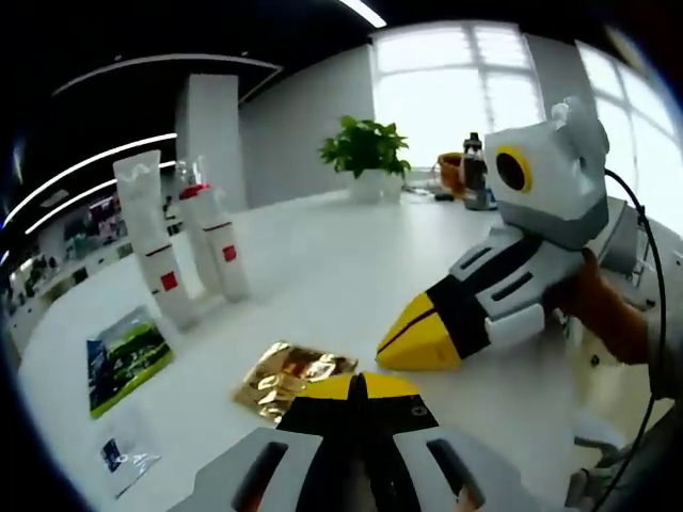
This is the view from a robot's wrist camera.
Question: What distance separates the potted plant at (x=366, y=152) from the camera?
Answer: Roughly 30 in from the viewpoint.

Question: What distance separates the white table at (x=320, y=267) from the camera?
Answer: Roughly 12 in from the viewpoint.

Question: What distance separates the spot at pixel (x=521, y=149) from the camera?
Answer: Roughly 3 in from the viewpoint.

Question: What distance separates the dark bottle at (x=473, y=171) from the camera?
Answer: Roughly 22 in from the viewpoint.

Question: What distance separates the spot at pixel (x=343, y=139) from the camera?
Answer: Roughly 30 in from the viewpoint.

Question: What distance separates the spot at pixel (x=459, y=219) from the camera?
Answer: Roughly 20 in from the viewpoint.

